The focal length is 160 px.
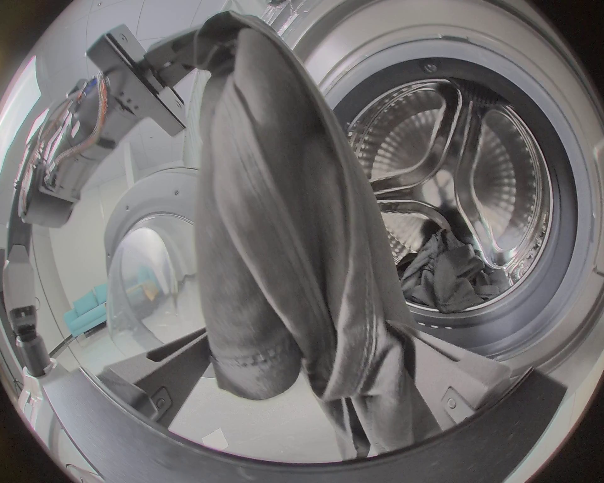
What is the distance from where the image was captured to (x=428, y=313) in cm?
19.2

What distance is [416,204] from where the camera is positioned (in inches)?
13.44

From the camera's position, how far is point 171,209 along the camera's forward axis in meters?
0.230

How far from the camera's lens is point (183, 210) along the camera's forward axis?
23.2cm

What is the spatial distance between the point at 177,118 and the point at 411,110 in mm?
3508

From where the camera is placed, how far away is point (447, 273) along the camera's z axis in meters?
0.184

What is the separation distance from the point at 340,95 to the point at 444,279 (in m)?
0.263

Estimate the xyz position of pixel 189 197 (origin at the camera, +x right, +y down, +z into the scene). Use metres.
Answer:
(-0.183, -0.071, 0.230)

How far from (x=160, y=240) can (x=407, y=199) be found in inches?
21.22

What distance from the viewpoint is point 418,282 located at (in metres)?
0.239

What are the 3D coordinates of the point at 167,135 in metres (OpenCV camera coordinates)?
(-2.602, -2.054, 2.227)

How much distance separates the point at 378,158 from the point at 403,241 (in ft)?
0.798

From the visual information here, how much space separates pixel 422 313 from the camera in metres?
0.198

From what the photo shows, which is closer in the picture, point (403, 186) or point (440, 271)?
point (440, 271)

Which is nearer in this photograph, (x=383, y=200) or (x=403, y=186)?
(x=403, y=186)

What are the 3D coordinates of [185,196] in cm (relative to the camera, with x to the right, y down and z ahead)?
(-19.2, -7.3, 22.9)

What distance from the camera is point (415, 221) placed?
14.68 inches

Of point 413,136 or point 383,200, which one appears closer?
point 413,136

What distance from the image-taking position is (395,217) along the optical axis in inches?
16.23

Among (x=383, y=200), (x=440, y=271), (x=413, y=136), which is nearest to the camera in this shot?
(x=440, y=271)

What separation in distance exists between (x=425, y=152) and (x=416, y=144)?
28mm

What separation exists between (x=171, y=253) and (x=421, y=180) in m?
0.531

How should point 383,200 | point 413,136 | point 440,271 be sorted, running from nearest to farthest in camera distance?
point 440,271
point 413,136
point 383,200
